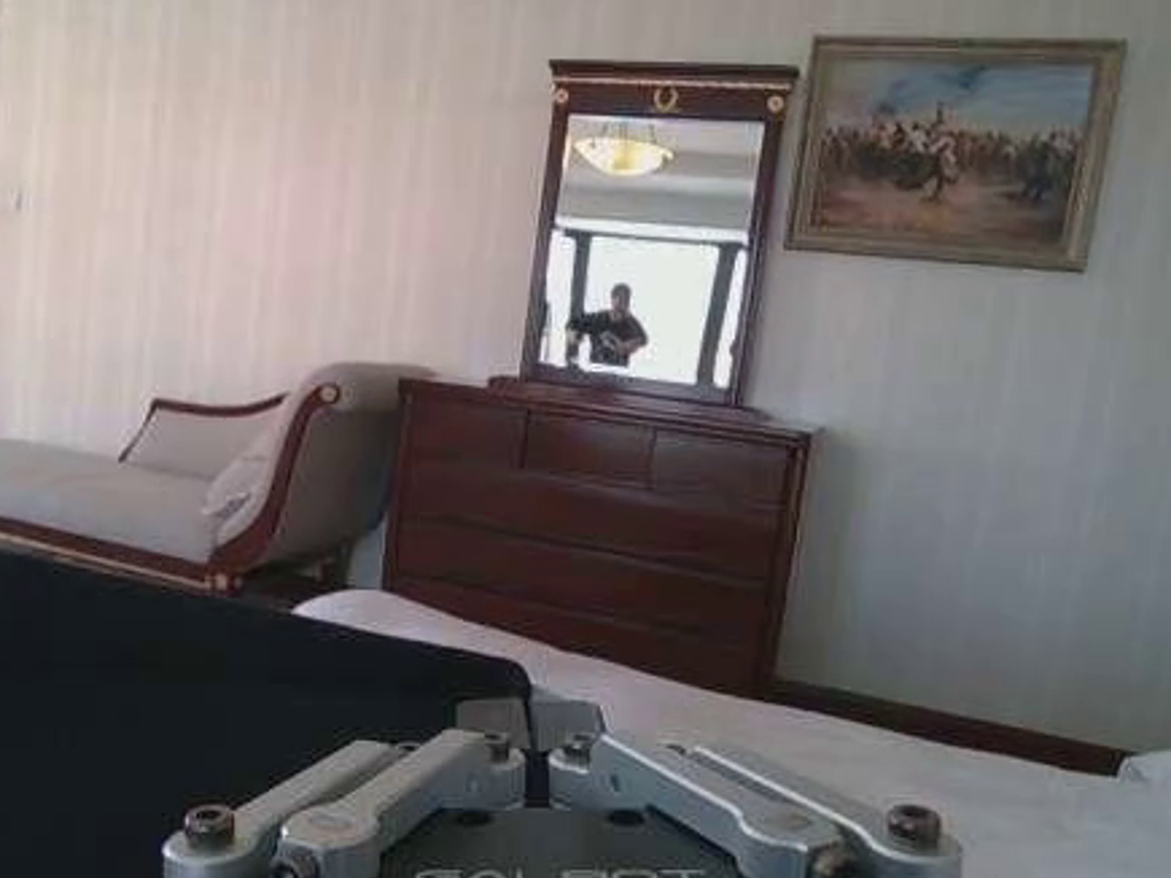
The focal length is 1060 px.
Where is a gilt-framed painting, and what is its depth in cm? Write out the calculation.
Location: (948, 146)
Opposite edges: (805, 132), (1105, 157)
Size in the image = √((1105 − 805)² + (157 − 132)²) = 301 px
Physical size ≈ 80.1 cm
Depth = focal length × physical size ÷ size in the image = 1060 × 80.1 ÷ 301 = 282.1 cm
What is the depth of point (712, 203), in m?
3.201
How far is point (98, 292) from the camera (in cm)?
406.2
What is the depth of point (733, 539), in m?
2.836
